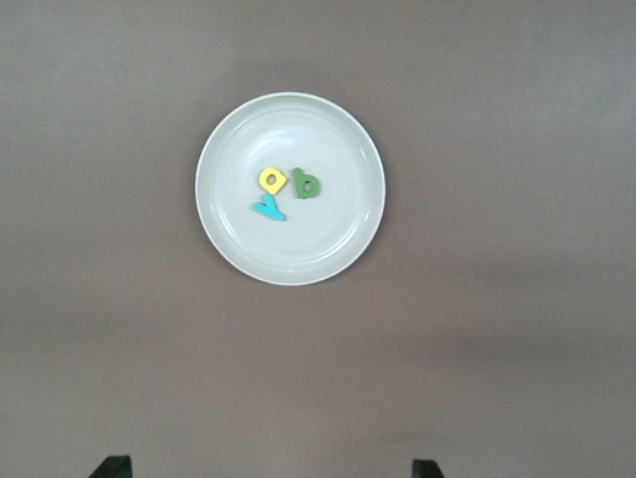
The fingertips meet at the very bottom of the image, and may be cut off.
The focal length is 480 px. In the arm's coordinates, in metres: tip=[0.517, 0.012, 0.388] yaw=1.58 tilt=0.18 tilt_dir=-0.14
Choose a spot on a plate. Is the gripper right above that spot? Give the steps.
Plate: at (286, 236)
Where the gripper would land: (303, 251)
Offset right in the image: about -0.019 m
Offset up in the image: about 0.017 m
Image right, in the arm's axes = (cos(yaw), sin(yaw)) = (cos(1.58), sin(1.58)) = (-0.009, 1.000)
Image up, in the arm's axes = (-sin(yaw), cos(yaw)) = (-1.000, -0.009)
Move = offset right * image right + offset up * image up = -0.019 * (-0.009, 1.000) + 0.017 * (-1.000, -0.009) = (-0.017, -0.019) m
New position = tip + move = (0.517, 0.012) + (-0.017, -0.019) = (0.500, -0.007) m
Length of the move = sqrt((-0.017)^2 + (-0.019)^2) = 0.025 m
Lined up (within 0.02 m)? 0.025 >= 0.02, so no
